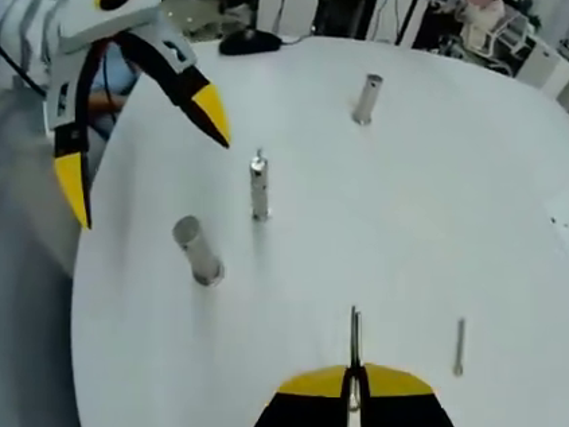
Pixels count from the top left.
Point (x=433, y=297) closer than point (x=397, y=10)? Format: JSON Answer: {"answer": true}
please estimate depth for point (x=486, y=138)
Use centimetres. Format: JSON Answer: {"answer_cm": 36}
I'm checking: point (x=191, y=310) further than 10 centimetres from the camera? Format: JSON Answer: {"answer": true}
